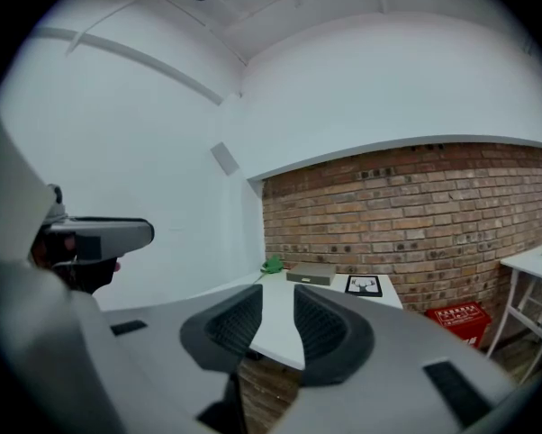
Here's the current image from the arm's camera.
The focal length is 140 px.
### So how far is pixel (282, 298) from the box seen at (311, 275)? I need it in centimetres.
19.0 cm

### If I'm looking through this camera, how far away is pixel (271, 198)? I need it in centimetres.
101.7 cm

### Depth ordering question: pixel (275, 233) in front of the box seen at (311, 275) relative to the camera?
no

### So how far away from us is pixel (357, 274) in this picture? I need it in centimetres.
64.8 cm

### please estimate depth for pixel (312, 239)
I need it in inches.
32.2 in

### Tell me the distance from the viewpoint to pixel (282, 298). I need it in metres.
0.519 m

